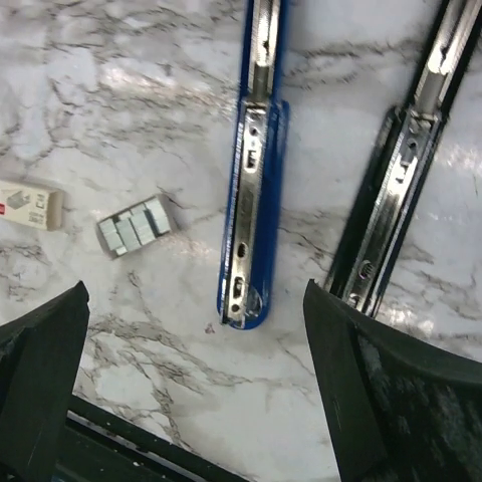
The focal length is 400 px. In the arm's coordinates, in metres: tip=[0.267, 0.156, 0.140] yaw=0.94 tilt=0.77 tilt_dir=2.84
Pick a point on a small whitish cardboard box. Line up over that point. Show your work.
Small whitish cardboard box: at (24, 203)
Going straight down, the gripper lands at: (249, 252)
Gap right in the picture ≈ -0.175 m
Gap up in the picture ≈ 0.028 m
Picture right, in the arm's axes = (cos(yaw), sin(yaw)) = (cos(0.94), sin(0.94)) = (0.590, 0.808)
Picture up, in the arm's axes = (-sin(yaw), cos(yaw)) = (-0.808, 0.590)
Move = gap right × picture right + gap up × picture up = -0.175 × (0.590, 0.808) + 0.028 × (-0.808, 0.590) = (-0.126, -0.125) m
Target = tip + move = (0.267, 0.156) + (-0.126, -0.125) = (0.141, 0.031) m
Length of the move = √((-0.126)² + (-0.125)²) = 0.177 m
Lined up before the move (within 0.02 m)? 0.177 ≥ 0.02, so no
